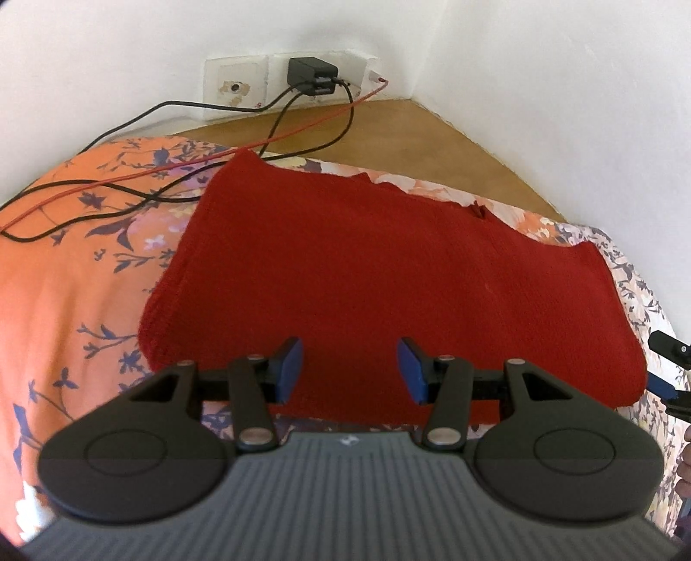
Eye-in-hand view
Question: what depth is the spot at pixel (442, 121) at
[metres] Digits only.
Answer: 0.564

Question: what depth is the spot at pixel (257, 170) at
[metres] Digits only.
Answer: 0.270

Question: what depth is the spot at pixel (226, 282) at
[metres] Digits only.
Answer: 0.192

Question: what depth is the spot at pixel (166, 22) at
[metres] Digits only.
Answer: 0.236

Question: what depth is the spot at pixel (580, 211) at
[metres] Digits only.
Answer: 0.429

